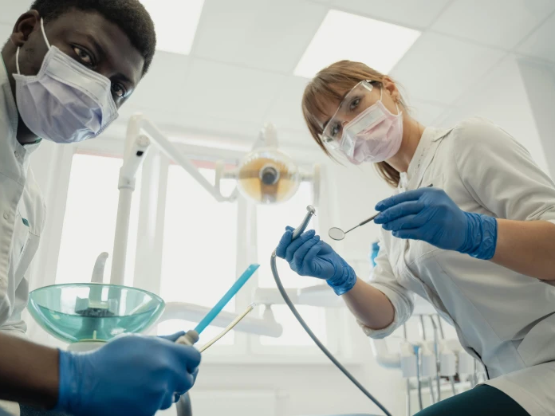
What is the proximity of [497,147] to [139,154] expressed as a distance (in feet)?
2.96

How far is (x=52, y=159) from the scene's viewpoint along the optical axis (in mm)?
2754

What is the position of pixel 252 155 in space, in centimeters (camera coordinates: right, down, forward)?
(-8, -16, 136)

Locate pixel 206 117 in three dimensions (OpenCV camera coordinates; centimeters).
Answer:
(-48, -62, 302)

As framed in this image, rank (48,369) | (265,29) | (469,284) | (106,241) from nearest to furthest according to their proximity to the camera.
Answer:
1. (48,369)
2. (469,284)
3. (265,29)
4. (106,241)

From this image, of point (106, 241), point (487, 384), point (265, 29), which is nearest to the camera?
point (487, 384)

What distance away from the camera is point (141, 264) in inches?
109

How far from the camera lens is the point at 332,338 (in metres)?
3.09

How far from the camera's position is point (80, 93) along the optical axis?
3.28 feet

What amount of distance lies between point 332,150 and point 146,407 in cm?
108

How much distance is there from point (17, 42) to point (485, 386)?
48.1 inches

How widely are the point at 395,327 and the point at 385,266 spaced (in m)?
0.18

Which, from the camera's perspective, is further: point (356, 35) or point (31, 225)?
point (356, 35)

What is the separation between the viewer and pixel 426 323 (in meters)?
2.98

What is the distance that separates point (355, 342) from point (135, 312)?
2.28 m

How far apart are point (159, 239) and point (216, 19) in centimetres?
141

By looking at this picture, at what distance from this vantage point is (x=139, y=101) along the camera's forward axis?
9.37 ft

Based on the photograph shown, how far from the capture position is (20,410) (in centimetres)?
90

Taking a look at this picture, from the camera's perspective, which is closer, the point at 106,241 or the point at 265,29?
the point at 265,29

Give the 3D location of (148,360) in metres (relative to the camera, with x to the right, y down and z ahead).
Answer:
(-0.16, 0.19, 0.54)

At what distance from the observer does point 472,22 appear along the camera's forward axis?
2360mm

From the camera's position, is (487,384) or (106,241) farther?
(106,241)

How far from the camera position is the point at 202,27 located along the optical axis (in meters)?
2.31
